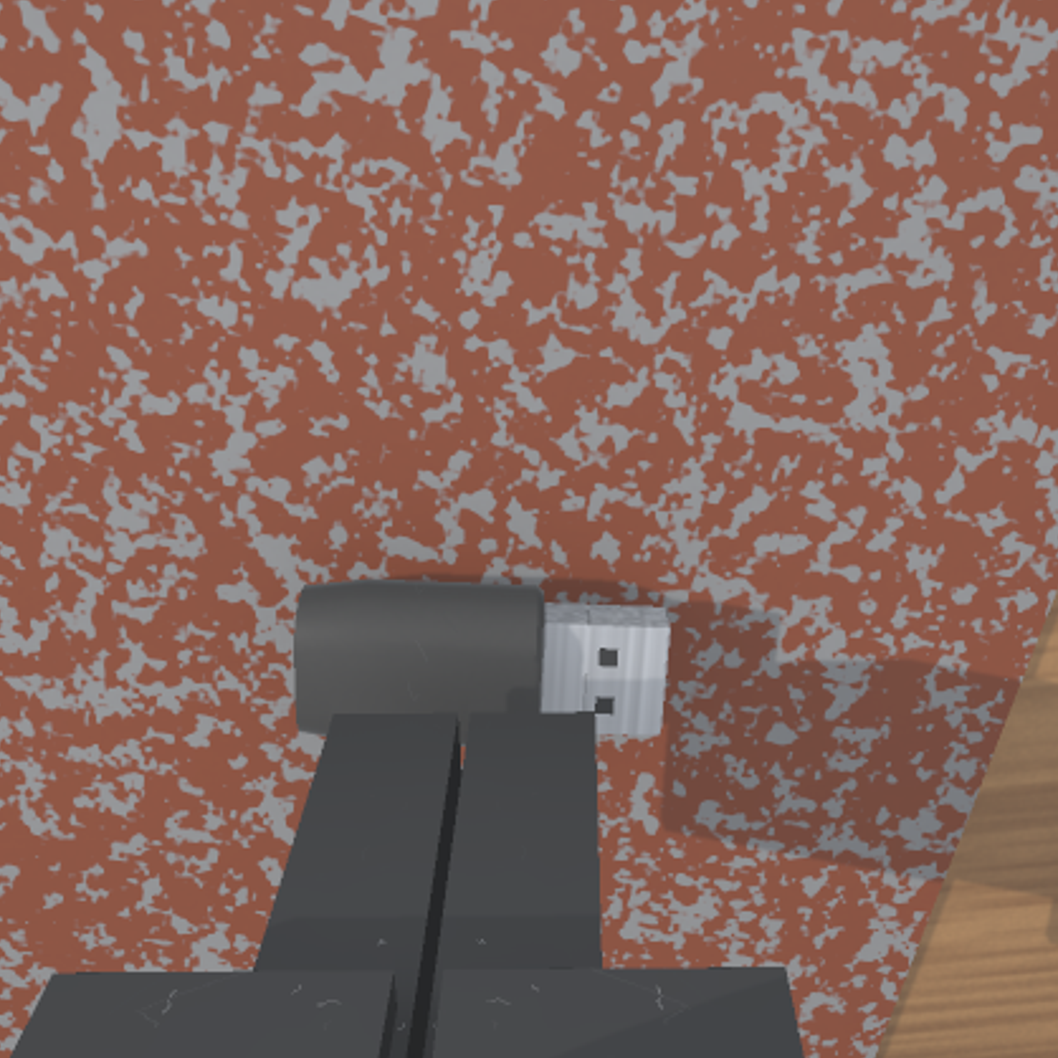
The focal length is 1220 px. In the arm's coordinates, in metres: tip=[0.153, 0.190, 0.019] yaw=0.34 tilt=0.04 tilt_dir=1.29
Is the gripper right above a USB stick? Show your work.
USB stick: pixel (474, 654)
Spot straight below the gripper: (475, 744)
Offset right in the picture ≈ 0.001 m
Offset up in the picture ≈ 0.010 m
Picture right, in the arm's axes = (cos(yaw), sin(yaw)) = (cos(0.34), sin(0.34)) = (0.943, 0.333)
Picture up, in the arm's axes = (-sin(yaw), cos(yaw)) = (-0.333, 0.943)
Move = offset right * picture right + offset up * picture up = 0.001 * (0.943, 0.333) + 0.010 * (-0.333, 0.943) = (-0.002, 0.010) m
New position = tip + move = (0.153, 0.190) + (-0.002, 0.010) = (0.151, 0.200) m
Length of the move = sqrt((-0.002)^2 + 0.010^2) = 0.010 m
Lined up (within 0.02 m)? 0.010 < 0.02, so yes
